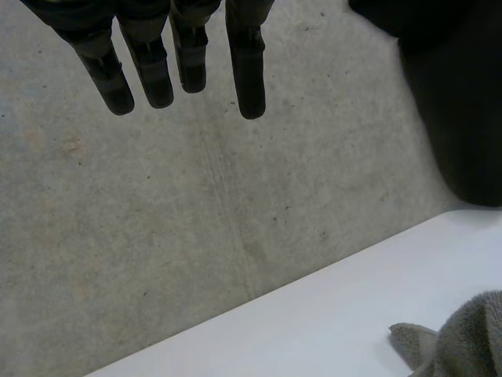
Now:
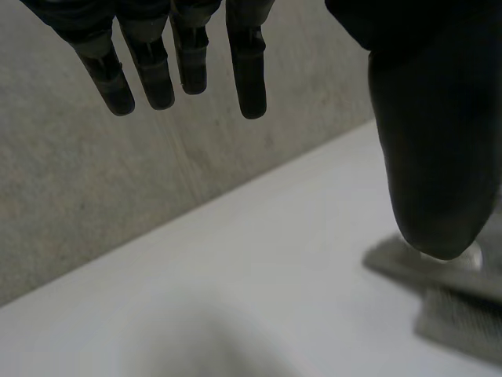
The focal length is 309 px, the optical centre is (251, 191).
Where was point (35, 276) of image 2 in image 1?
[95, 358]
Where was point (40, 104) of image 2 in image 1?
[124, 202]
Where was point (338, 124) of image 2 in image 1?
[396, 220]
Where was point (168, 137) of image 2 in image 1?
[228, 231]
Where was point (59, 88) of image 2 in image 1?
[141, 188]
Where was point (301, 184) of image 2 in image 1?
[356, 294]
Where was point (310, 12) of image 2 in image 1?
[370, 116]
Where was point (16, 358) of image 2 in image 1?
out of view
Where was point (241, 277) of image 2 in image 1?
out of view
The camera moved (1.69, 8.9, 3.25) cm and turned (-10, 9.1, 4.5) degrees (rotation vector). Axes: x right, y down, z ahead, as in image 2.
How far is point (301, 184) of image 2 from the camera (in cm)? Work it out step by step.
Same point in image 1: (356, 294)
Lens distortion: small
Corrected for the turn = (356, 294) rotated by (10, -9.1, -4.5) degrees = (306, 228)
Disparity in y = 228 - 184 = 44 px
Pixels from centre = 228 - 191 = 37 px
Depth = (focal length * move down - pixels from centre * move ahead) / disparity = (309 * 8.9 - 37 * 3.25) / 44 = (2750.1 - 120.25) / 44 = 2629.85 / 44 = 59.8 cm
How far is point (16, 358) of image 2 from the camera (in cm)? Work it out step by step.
Same point in image 1: out of view, so can't triangulate
Depth ≈ 38.0 cm
